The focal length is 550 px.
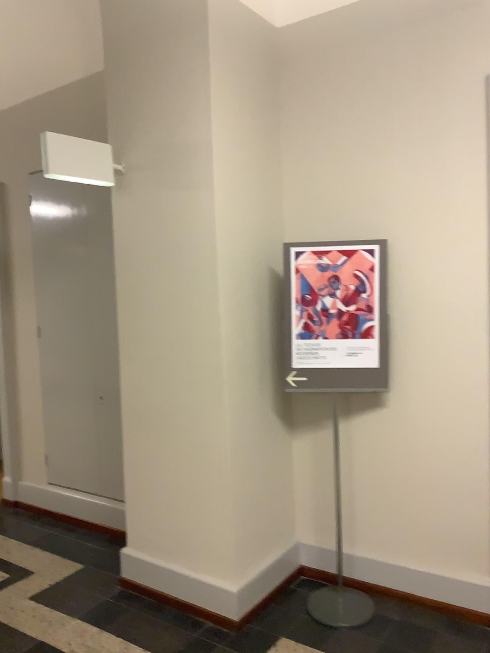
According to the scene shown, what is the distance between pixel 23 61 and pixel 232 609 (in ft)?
12.7

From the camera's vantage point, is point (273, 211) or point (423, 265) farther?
point (273, 211)

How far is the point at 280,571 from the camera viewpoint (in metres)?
2.86

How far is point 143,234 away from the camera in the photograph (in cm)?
277

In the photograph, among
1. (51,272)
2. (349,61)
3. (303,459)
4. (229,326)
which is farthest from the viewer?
(51,272)

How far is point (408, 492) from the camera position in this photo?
8.96ft

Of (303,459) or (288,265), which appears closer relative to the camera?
(288,265)

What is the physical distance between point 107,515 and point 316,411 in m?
1.73

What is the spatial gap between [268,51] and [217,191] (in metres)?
0.93

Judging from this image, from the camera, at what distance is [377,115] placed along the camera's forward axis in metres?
2.70

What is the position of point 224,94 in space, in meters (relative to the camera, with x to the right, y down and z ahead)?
(-0.09, -1.04, 2.53)

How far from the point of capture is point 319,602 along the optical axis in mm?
2746

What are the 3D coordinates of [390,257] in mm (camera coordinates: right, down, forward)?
(714, -301, 2656)

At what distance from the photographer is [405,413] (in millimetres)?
2711

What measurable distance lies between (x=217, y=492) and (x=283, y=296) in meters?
1.02

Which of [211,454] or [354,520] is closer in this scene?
[211,454]

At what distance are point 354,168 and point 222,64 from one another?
0.83 metres

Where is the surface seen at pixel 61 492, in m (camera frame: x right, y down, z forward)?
(-1.34, 1.27, 4.01)

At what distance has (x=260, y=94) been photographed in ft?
9.18

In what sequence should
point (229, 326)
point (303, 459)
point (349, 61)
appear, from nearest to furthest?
point (229, 326) → point (349, 61) → point (303, 459)

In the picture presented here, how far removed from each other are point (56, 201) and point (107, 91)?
3.14 ft

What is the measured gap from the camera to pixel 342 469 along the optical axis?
2.93m

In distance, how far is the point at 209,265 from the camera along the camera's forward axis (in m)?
2.54
